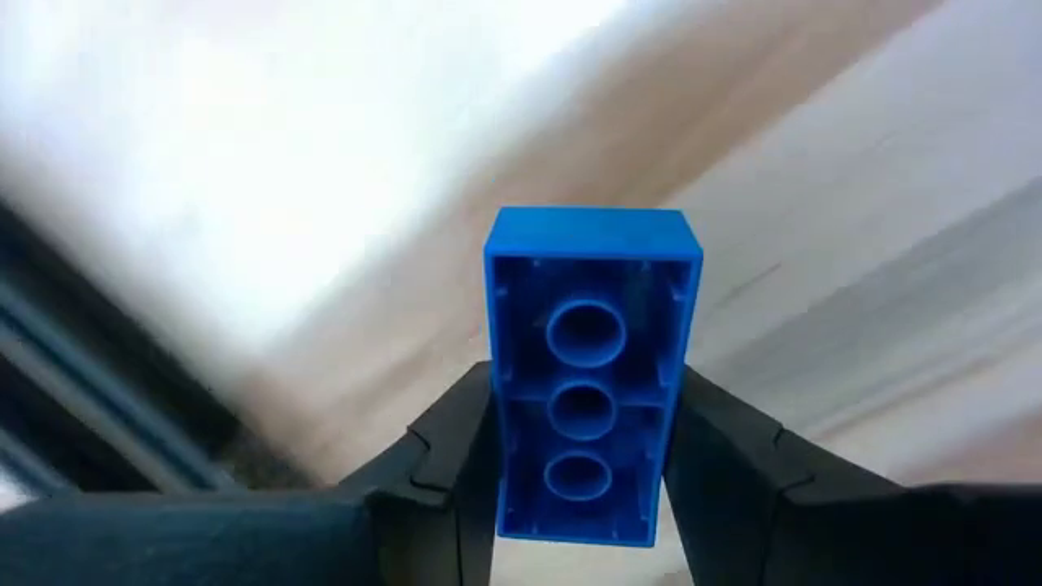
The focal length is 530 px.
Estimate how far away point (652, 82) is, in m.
0.119
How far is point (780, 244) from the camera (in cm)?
12.9
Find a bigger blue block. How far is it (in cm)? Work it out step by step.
Location: (595, 336)
Edges: (493, 373), (680, 379)
Apparent size = sqrt((680 - 493)^2 + (379 - 373)^2) = 187 px
Actual size ≈ 3.0 cm
Distance from the camera = focal length * actual size / apparent size = 530 * 3.0 / 187 = 8.5 cm
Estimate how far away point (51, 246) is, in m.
0.163
